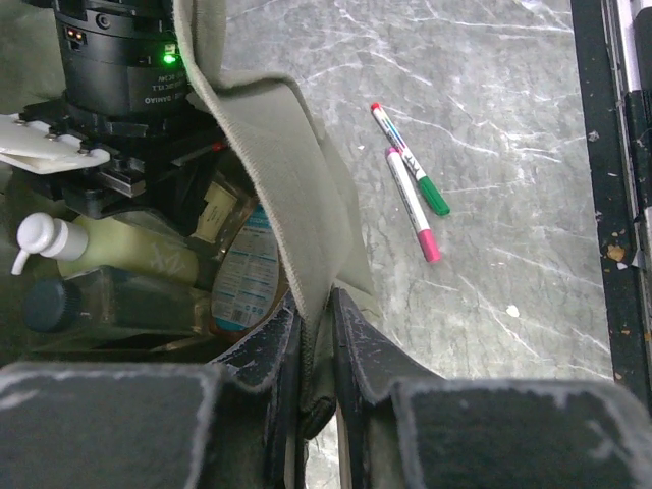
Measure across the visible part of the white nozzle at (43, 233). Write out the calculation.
Actual size ≈ 3.1 cm
Endpoints: (38, 213), (50, 256)
Size in the image = √((50 - 38)² + (256 - 213)²) = 45 px
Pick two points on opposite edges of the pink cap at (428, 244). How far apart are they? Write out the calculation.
Actual size ≈ 3.0 cm
Endpoints: (423, 230), (434, 261)
Size in the image = √((434 - 423)² + (261 - 230)²) = 33 px
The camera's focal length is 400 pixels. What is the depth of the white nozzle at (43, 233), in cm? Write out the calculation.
Depth = focal length · actual size / size in the image = 400 · 3.1 / 45 = 27.6 cm
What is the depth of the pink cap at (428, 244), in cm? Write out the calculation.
Depth = focal length · actual size / size in the image = 400 · 3.0 / 33 = 36.4 cm
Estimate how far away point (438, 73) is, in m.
0.419
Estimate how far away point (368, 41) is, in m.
0.451
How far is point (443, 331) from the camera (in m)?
0.358
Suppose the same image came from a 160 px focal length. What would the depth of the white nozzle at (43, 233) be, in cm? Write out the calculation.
Depth = focal length · actual size / size in the image = 160 · 3.1 / 45 = 11.0 cm
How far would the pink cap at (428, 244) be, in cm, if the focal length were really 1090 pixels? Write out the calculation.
Depth = focal length · actual size / size in the image = 1090 · 3.0 / 33 = 99.1 cm
